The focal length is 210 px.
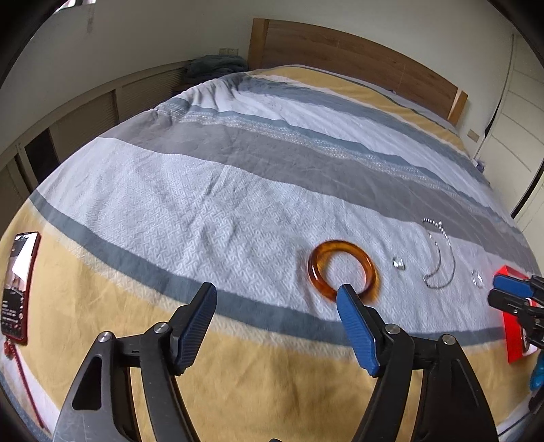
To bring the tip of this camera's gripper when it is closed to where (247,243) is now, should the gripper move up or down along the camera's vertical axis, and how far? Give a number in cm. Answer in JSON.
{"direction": "up", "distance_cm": 2.2}

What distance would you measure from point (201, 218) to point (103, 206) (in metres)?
0.136

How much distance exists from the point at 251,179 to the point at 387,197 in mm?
232

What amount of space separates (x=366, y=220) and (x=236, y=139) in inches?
10.56

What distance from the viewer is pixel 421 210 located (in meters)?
0.320

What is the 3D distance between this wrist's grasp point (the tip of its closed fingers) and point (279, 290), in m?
0.054

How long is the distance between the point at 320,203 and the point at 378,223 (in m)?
0.091

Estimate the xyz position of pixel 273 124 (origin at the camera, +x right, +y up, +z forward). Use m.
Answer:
(-0.008, 0.249, 0.444)

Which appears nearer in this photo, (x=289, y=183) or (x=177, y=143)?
(x=289, y=183)

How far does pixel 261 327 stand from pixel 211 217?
0.418ft

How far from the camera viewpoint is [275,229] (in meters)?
0.231

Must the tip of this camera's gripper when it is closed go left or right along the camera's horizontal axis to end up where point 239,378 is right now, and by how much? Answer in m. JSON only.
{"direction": "left", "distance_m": 0.027}

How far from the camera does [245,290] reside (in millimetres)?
174

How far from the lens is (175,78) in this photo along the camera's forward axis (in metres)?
1.089

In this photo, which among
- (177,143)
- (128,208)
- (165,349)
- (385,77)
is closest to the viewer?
(165,349)

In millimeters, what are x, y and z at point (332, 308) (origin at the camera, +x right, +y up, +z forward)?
(51, -72, 181)

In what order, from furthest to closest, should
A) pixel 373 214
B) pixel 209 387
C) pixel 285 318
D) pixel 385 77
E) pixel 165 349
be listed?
pixel 385 77
pixel 373 214
pixel 285 318
pixel 209 387
pixel 165 349

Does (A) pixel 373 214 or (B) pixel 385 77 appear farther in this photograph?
(B) pixel 385 77

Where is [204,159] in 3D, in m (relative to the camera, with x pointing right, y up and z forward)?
(-0.109, 0.109, 0.292)

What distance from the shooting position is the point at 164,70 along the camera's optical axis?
94.0 centimetres

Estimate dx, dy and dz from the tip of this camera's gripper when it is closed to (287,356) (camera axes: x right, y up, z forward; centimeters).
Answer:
(0.9, -6.3, 1.3)

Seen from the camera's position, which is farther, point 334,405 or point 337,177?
point 337,177

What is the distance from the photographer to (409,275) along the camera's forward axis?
0.221 m

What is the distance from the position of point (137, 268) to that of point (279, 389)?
0.524 feet

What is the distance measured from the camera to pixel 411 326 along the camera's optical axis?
0.581 ft

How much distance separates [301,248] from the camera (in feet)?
0.725

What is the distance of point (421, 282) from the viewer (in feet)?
0.707
